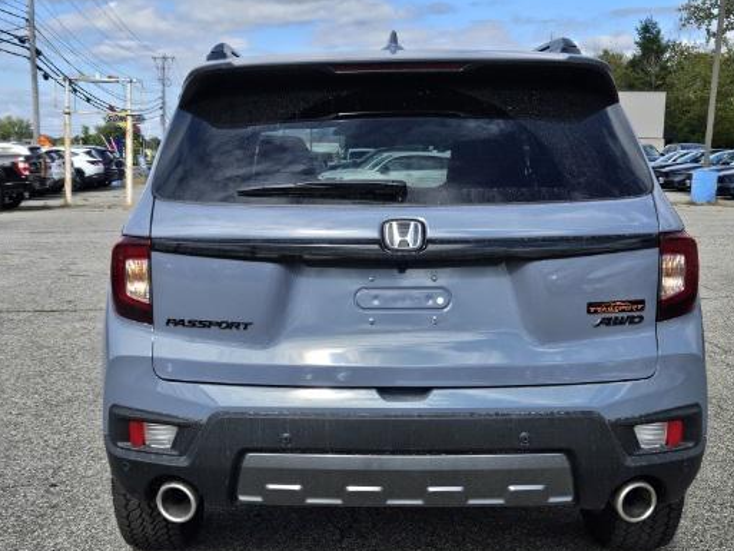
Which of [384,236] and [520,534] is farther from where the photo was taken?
[520,534]

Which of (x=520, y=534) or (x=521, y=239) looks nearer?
(x=521, y=239)

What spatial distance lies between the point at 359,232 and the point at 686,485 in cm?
137

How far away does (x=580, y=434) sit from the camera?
9.58ft

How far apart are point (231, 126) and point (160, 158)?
0.26m

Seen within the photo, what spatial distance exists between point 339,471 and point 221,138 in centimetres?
114

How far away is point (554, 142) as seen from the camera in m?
3.13

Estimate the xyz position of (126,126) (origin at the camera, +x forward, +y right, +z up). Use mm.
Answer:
(27446, -6904, 4275)

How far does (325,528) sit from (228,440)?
112 centimetres

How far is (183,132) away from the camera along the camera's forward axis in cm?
318

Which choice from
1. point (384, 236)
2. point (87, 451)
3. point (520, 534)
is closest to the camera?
point (384, 236)

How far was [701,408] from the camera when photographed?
3107 mm

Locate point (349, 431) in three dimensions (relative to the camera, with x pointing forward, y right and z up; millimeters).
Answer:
(2869, -52, -467)

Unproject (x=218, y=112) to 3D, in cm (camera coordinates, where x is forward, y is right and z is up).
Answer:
(320, -50, 55)

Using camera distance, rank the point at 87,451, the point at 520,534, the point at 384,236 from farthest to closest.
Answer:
the point at 87,451
the point at 520,534
the point at 384,236

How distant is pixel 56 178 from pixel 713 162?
975 inches

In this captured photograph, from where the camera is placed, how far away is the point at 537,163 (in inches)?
122

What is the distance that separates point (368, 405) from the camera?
2876 mm

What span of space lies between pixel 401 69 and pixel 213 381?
46.2 inches

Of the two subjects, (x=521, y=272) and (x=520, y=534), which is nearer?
(x=521, y=272)

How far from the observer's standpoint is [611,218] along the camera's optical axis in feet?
9.78

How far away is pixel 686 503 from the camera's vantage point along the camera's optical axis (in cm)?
420

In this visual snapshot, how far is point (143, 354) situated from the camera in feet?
9.76
